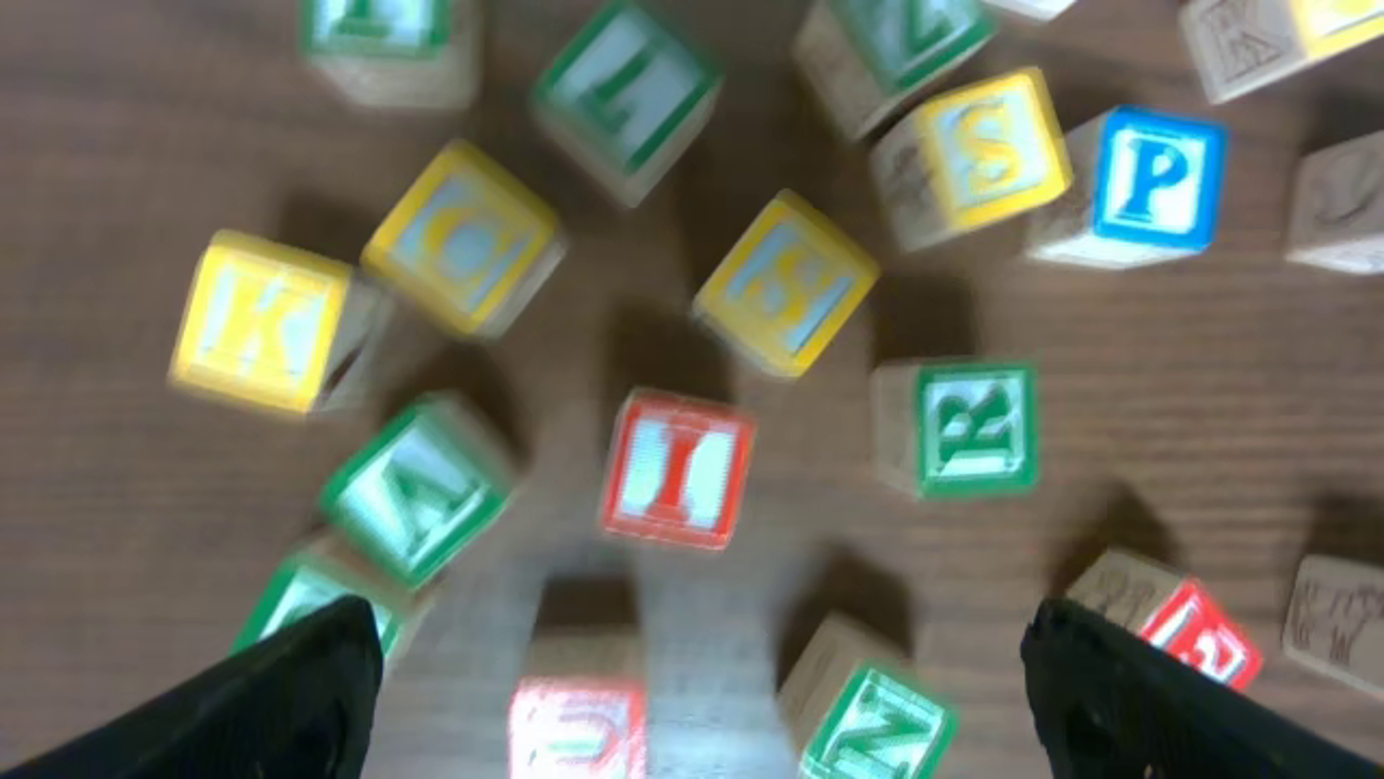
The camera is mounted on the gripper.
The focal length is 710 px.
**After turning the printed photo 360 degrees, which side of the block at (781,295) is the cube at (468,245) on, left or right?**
left

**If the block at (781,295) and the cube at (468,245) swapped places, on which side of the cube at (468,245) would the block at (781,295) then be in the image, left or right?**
left

